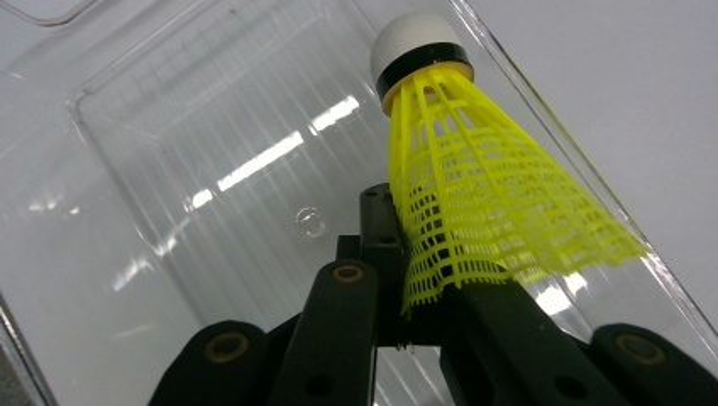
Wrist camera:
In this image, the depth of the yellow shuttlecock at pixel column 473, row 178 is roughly eight centimetres.
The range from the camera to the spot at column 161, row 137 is eighteen centimetres.
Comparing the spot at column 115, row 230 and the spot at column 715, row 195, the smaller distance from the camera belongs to the spot at column 715, row 195.
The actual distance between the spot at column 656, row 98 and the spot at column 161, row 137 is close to twenty-three centimetres.
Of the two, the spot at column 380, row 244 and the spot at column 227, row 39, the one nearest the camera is the spot at column 380, row 244.
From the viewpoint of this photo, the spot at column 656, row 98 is sixteen centimetres away.
